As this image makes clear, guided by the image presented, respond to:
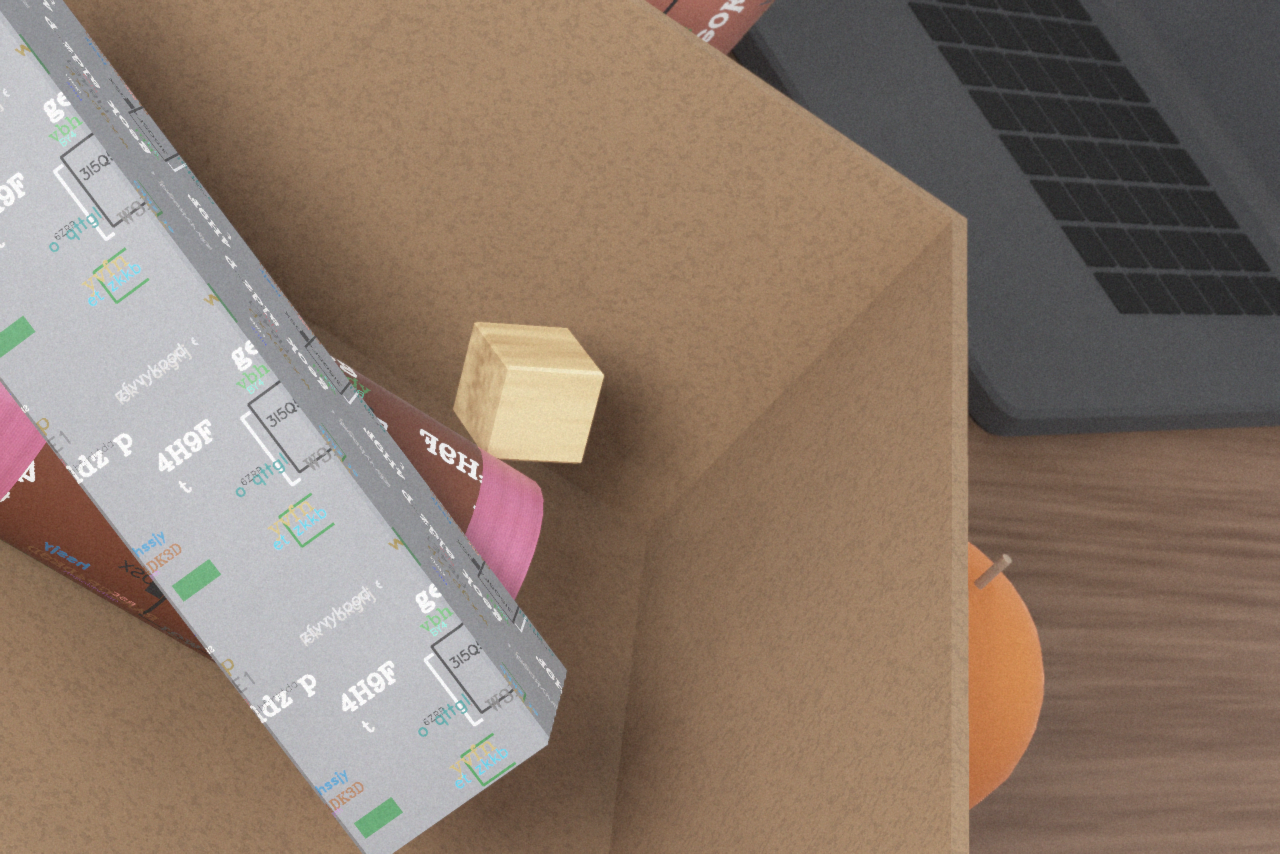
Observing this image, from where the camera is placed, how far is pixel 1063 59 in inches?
44.38

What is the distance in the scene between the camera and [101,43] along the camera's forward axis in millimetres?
737

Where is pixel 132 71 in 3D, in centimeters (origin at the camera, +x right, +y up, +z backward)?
(-11.3, 7.9, -74.1)

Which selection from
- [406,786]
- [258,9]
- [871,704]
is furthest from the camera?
[258,9]

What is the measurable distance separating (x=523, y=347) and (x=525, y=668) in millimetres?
109

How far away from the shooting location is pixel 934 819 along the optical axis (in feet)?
1.969

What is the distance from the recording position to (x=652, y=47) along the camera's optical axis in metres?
0.727

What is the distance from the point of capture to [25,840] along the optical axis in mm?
619

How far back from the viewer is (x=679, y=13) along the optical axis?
0.814 meters

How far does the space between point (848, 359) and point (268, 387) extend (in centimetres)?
21.2

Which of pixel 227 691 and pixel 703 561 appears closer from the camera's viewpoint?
pixel 227 691

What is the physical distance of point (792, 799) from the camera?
656 millimetres

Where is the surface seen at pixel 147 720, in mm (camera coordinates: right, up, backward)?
(-98, -58, -659)

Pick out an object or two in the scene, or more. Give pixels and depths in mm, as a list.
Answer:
- cube (528, 392): 688 mm

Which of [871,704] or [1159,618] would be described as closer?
[871,704]

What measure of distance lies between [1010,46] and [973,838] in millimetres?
370

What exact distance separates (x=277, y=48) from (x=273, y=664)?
7.71 inches

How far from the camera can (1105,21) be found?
117.2 cm
